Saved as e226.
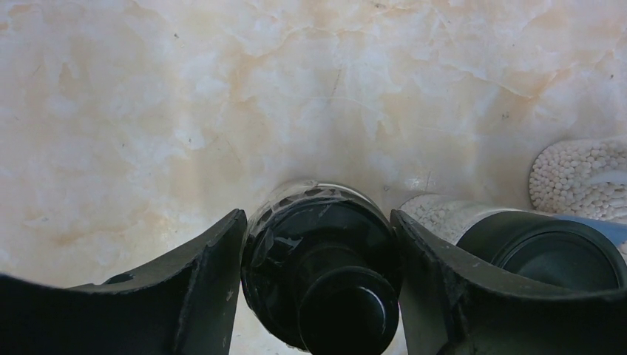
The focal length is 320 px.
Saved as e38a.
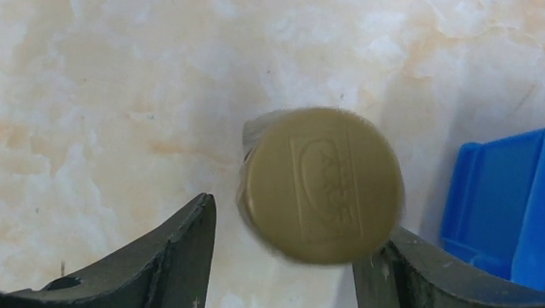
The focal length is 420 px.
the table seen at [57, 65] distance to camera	22.7 centimetres
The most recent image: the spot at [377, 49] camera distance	23.2 centimetres
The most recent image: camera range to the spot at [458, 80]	23.1 centimetres
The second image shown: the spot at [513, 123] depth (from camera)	23.0 centimetres
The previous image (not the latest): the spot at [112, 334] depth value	5.3 centimetres
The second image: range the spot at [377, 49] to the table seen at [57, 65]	17.6 centimetres
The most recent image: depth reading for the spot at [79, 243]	21.9 centimetres
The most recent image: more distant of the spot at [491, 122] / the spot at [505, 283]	the spot at [491, 122]
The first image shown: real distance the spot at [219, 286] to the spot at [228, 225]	2.5 centimetres
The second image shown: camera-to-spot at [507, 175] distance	17.5 centimetres
